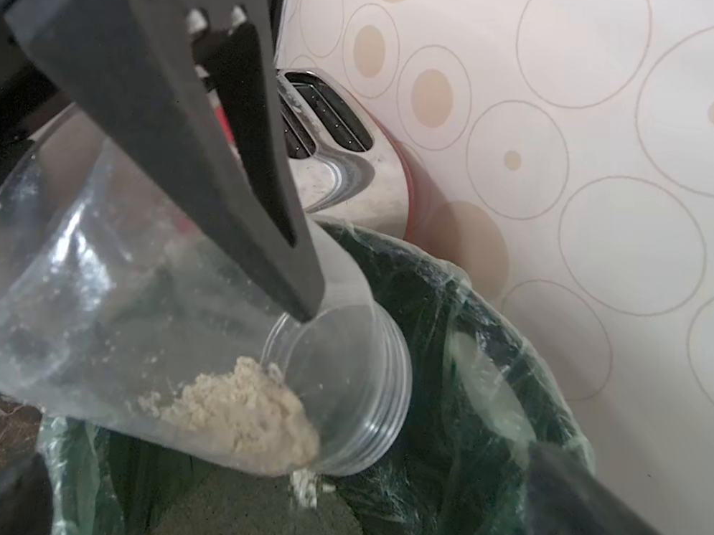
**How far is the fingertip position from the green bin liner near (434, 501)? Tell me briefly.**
235 mm.

